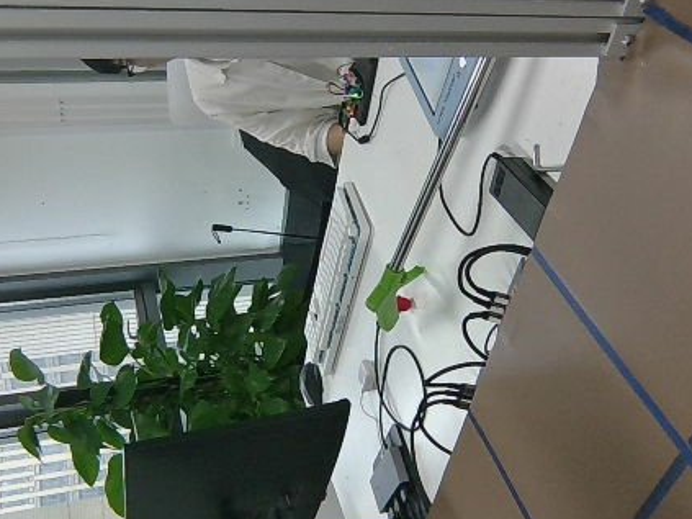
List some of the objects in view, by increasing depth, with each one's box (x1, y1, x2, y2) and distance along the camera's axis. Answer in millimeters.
- black power adapter: [489, 156, 553, 241]; 805 mm
- white keyboard: [306, 182, 371, 373]; 1349 mm

